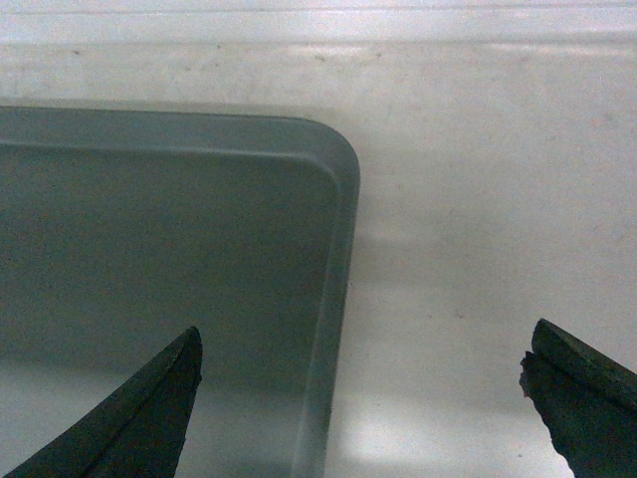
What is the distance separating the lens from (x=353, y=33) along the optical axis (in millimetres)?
223

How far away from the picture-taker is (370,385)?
0.432 feet

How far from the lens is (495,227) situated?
0.500 feet

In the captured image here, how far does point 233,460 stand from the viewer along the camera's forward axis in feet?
0.375

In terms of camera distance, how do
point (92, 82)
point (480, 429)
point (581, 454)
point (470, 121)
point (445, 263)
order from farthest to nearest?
point (92, 82) > point (470, 121) > point (445, 263) > point (480, 429) > point (581, 454)

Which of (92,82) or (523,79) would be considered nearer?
(523,79)

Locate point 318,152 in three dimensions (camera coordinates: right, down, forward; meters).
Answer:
(-0.003, -0.041, 0.173)

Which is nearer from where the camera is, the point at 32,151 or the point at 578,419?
the point at 578,419

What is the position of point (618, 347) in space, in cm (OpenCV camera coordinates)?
(9.6, 3.3, 12.7)

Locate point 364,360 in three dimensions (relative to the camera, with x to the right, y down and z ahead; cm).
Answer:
(1.4, 4.0, 13.7)

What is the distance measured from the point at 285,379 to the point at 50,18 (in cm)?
26.9

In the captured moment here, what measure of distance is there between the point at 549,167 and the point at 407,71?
0.297 feet

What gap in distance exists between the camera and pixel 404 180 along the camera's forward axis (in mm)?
169

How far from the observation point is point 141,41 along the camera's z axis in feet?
0.802

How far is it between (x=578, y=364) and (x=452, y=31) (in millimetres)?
199

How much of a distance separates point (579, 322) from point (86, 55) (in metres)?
0.300

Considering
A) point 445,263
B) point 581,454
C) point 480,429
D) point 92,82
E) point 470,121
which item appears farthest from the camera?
point 92,82

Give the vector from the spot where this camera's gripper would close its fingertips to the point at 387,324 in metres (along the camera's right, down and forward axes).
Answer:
(0.014, 0.006, 0.045)

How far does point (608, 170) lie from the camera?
0.545 ft

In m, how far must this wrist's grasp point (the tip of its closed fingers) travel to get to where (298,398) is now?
0.039

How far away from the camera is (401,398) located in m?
0.129

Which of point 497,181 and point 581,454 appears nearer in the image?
point 581,454

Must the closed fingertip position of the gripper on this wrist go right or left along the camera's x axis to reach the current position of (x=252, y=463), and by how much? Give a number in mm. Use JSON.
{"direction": "left", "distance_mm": 30}

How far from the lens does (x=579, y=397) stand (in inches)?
3.17

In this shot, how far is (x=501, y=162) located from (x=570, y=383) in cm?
11.4

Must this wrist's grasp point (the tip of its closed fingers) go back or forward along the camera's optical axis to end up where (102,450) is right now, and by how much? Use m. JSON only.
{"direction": "back", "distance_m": 0.038}

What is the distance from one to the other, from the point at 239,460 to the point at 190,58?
0.716 feet
